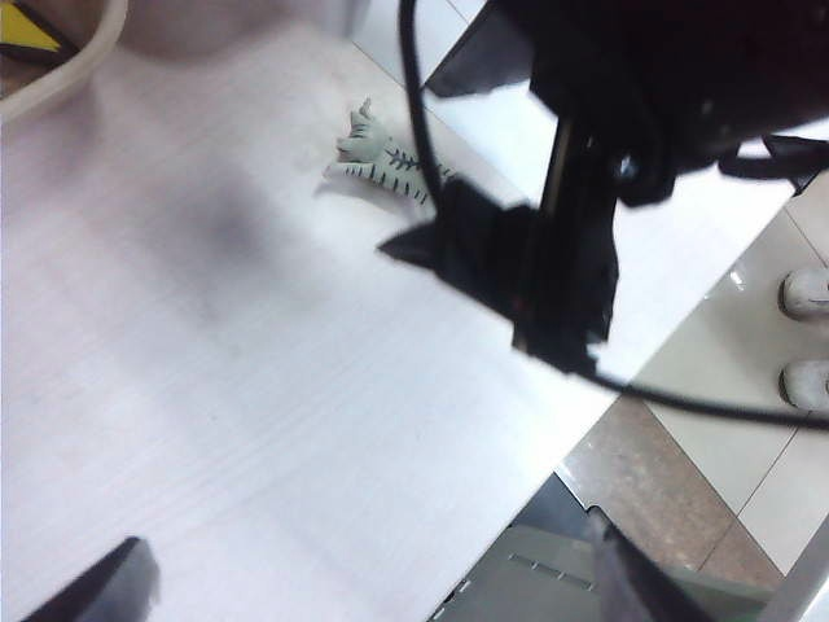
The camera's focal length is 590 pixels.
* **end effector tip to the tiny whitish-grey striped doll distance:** 198 millimetres.
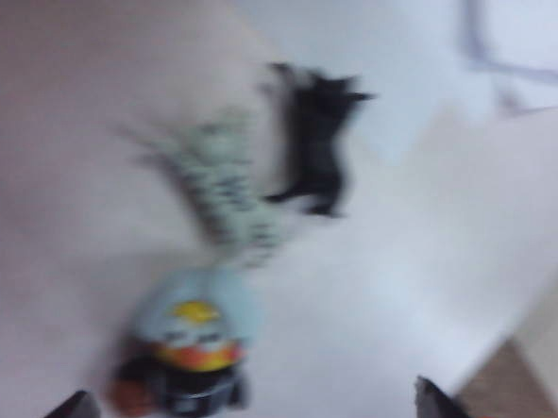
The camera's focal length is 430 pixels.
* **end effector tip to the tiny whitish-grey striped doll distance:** 94 millimetres.
